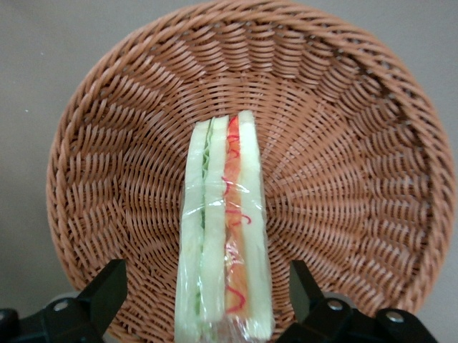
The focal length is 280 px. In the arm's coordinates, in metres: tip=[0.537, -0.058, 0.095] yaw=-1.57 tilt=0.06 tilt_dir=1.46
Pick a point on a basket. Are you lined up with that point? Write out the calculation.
Basket: pixel (358, 164)
Going straight down, the gripper lands at: (210, 263)
Error right in the image ≈ 0.113 m
Error up in the image ≈ 0.049 m
Image right, in the arm's axes = (cos(yaw), sin(yaw)) = (cos(-1.57), sin(-1.57)) = (0.001, -1.000)
Image up, in the arm's axes = (-sin(yaw), cos(yaw)) = (1.000, 0.001)
Move = error right × image right + error up × image up = 0.113 × (0.001, -1.000) + 0.049 × (1.000, 0.001) = (0.049, -0.113) m
New position = tip + move = (0.537, -0.058) + (0.049, -0.113) = (0.586, -0.171) m
Length of the move = √(0.049² + (-0.113)²) = 0.123 m
Lined up (within 0.02 m)? 0.123 ≥ 0.02, so no
